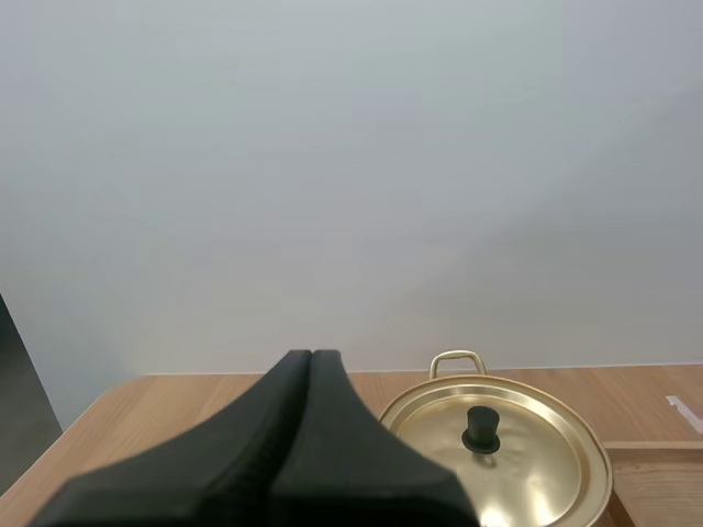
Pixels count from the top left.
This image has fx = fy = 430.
Does the small black knob seen at (480, 429) appear closer to the camera than the surface at (509, 348) in this picture? Answer yes or no.
Yes
Does the surface at (355, 105) appear closer to the camera than the surface at (225, 262) in this picture? Answer yes or no.
Yes
Does the surface at (586, 469) appear closer to the camera than the surface at (582, 183) in this picture? Answer yes or no.
Yes
